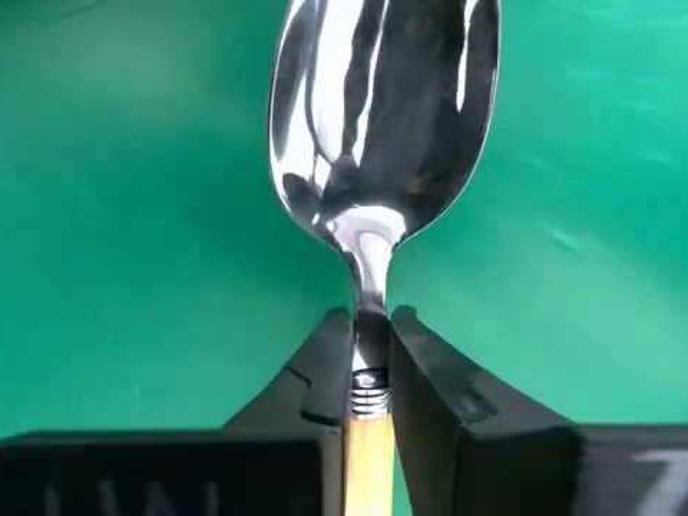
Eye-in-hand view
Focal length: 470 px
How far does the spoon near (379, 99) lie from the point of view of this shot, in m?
0.095 meters
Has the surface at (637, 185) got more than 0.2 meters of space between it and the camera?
nope
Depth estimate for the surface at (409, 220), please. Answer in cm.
10.3 centimeters
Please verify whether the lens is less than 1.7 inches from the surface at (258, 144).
nope
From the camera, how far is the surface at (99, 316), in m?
0.122 meters
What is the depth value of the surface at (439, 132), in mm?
98 millimeters
